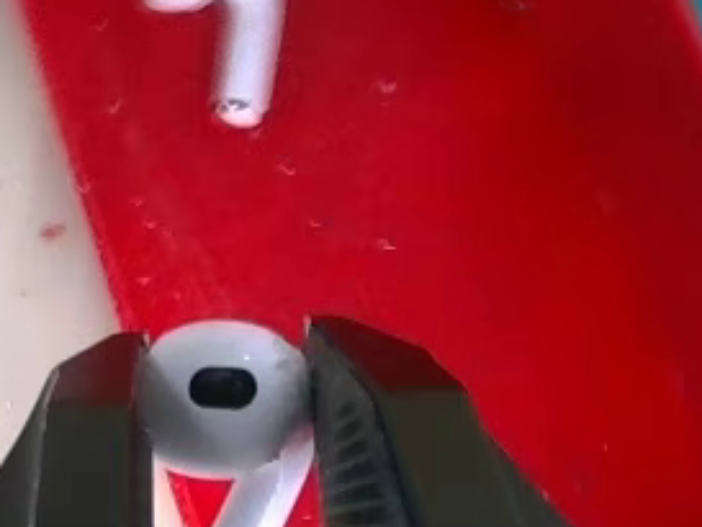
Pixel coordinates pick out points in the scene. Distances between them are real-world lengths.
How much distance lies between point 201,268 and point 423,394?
0.077 meters

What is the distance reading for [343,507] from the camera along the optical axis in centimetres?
8.6

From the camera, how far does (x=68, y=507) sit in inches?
2.66

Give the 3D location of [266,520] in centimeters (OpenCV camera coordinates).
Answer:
(-0.9, 2.7, 10.7)

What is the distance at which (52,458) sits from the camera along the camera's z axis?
72 millimetres

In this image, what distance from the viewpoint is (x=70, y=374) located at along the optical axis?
86 millimetres

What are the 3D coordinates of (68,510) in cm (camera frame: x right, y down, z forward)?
(-1.9, 1.7, 6.7)

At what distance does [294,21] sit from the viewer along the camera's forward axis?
0.530 feet

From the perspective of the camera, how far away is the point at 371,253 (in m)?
0.159

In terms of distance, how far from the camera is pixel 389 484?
7.3 cm

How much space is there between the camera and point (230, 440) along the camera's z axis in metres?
0.096

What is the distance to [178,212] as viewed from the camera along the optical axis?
15.3 centimetres

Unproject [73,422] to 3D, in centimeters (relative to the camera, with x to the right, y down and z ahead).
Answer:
(-2.1, 1.2, 7.6)
